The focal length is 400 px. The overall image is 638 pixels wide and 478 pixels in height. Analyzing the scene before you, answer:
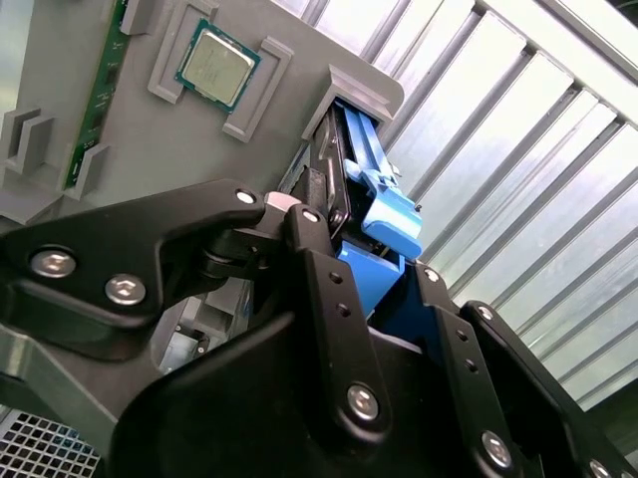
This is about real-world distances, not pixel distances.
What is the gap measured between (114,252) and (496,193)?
10.46 inches

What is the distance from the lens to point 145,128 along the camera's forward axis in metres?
0.251

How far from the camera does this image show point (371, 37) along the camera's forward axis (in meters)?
0.230

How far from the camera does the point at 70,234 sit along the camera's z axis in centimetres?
7.2

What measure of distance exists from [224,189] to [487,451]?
0.275 ft

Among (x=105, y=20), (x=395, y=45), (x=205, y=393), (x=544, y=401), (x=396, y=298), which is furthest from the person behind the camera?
(x=395, y=45)

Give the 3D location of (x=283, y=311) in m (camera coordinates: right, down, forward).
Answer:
(-0.008, 0.017, 0.091)

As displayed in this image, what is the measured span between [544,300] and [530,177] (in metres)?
0.116

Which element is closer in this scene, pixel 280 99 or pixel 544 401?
pixel 544 401

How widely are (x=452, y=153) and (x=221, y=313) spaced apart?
0.202 metres

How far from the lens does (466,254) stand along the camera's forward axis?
0.304m

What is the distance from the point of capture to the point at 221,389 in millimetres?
62

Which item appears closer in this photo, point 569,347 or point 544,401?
point 544,401

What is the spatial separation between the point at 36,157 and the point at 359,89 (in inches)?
8.19

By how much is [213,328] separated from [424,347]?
22.2cm

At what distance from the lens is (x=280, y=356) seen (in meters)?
0.073

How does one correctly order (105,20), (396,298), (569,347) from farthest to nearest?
(569,347) → (105,20) → (396,298)

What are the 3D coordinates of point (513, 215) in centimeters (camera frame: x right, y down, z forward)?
(14.4, -1.5, 28.7)

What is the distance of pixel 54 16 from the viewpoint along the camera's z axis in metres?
0.219

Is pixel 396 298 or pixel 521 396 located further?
pixel 396 298

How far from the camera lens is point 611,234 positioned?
0.965ft

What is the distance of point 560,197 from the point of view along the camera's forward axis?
280 millimetres

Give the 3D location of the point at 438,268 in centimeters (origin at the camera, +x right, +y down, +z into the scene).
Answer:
(9.5, 2.5, 31.0)
